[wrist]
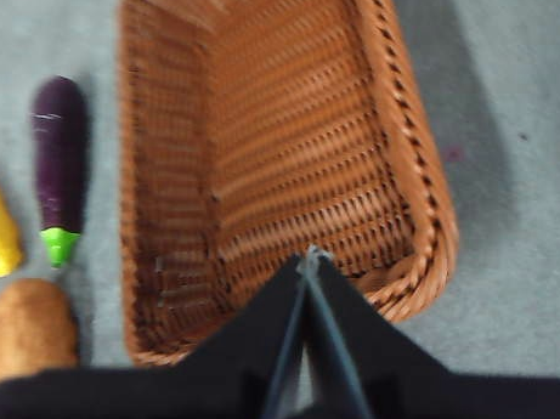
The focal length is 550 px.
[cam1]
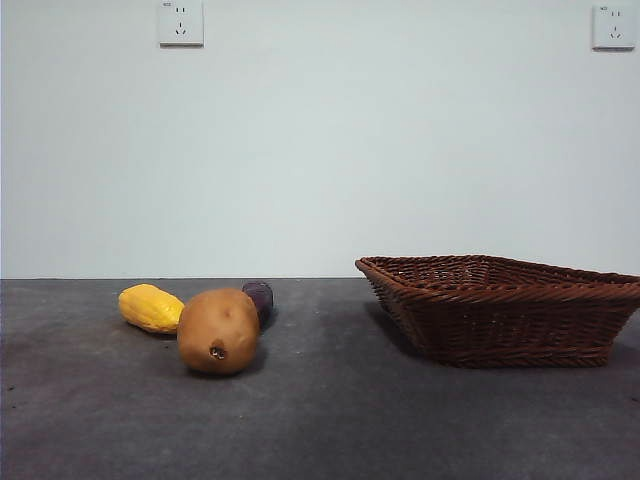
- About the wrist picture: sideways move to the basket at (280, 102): Left by 0.022 m
